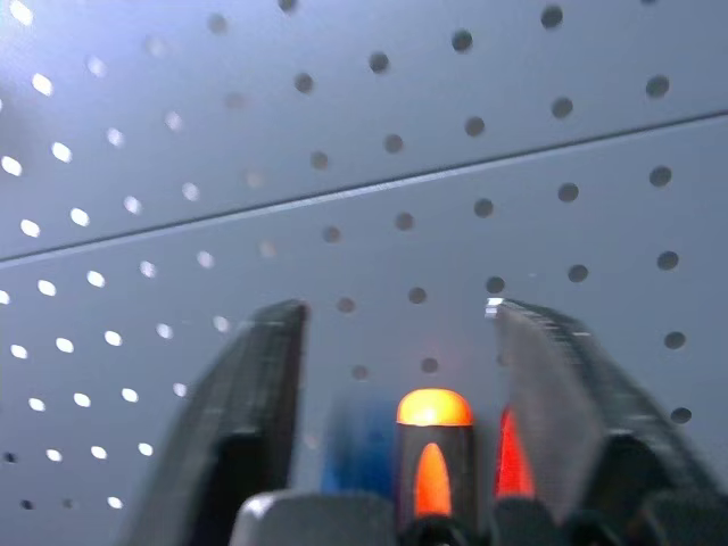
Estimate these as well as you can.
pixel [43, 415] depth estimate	17.6 cm
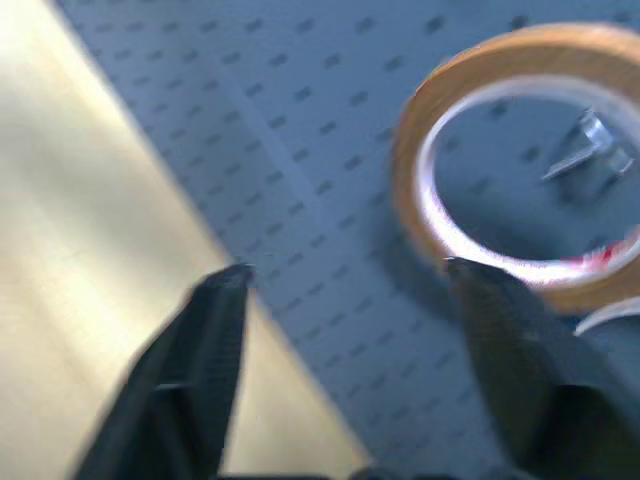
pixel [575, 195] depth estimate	16.4 cm
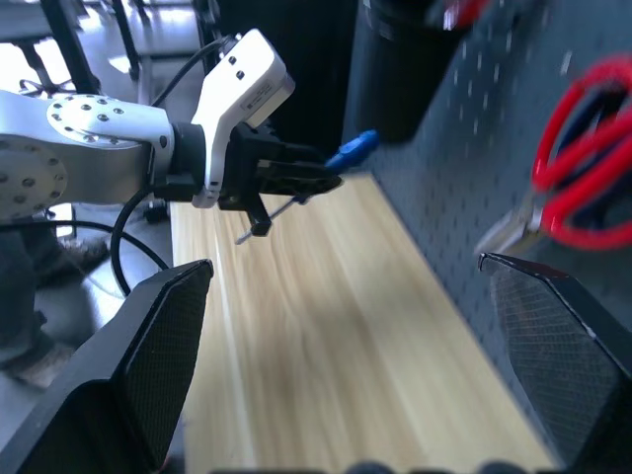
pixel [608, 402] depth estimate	6.2 cm
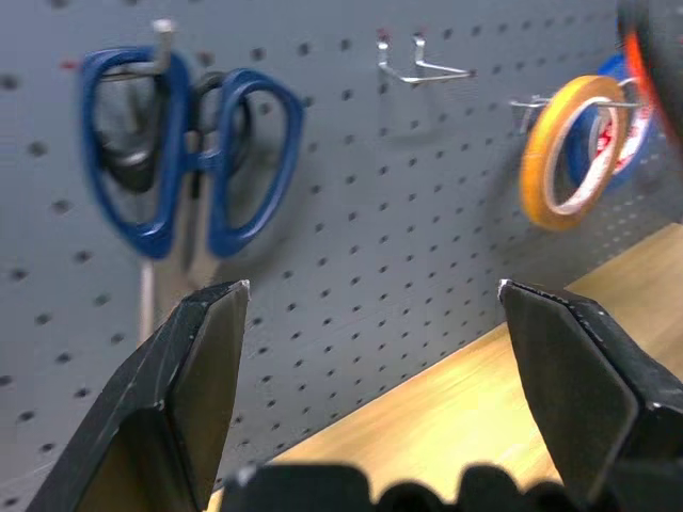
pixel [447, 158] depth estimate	29.2 cm
